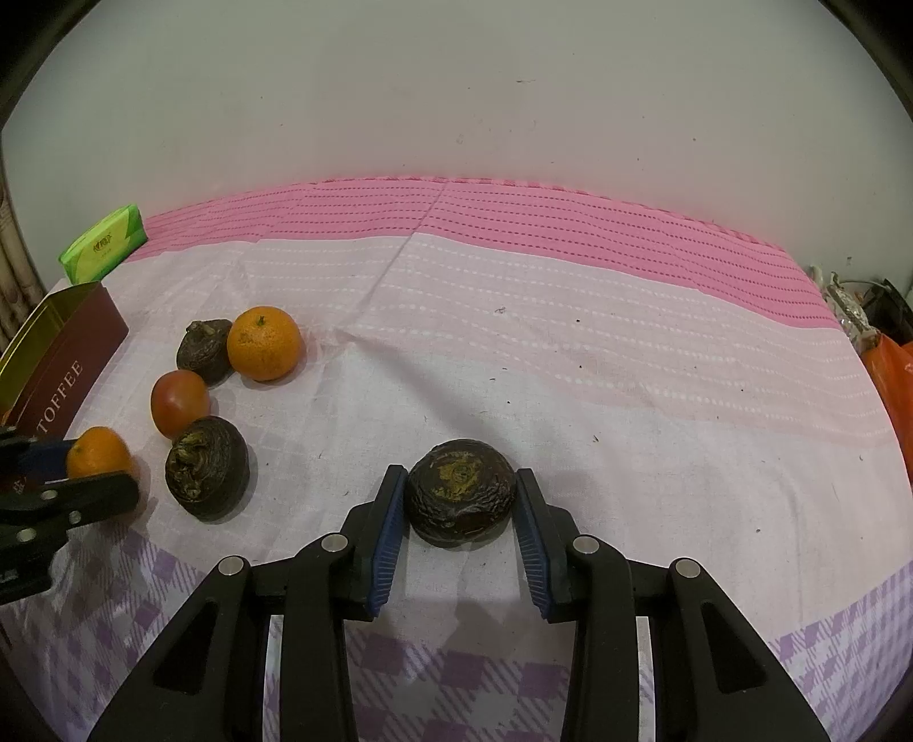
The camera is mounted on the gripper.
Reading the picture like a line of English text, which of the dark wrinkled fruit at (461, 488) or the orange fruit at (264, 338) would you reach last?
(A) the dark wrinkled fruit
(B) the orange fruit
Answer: A
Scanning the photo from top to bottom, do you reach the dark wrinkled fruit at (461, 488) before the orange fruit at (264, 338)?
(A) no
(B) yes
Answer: A
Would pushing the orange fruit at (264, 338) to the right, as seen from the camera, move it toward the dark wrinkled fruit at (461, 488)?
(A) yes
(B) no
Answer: A
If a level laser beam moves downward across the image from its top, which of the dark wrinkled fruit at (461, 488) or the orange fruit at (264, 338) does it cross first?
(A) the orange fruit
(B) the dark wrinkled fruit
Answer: A
